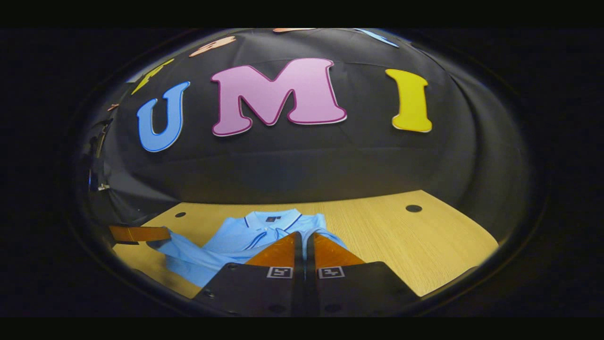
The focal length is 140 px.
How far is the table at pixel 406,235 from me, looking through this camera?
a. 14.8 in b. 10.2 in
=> b. 10.2 in
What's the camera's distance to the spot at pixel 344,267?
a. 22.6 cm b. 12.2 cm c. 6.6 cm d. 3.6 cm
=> c. 6.6 cm
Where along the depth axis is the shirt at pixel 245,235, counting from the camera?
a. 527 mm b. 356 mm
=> b. 356 mm
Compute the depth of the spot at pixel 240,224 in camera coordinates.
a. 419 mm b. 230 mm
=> a. 419 mm
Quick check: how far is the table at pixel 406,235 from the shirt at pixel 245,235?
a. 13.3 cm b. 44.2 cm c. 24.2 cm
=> b. 44.2 cm
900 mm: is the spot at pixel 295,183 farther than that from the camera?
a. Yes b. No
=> b. No
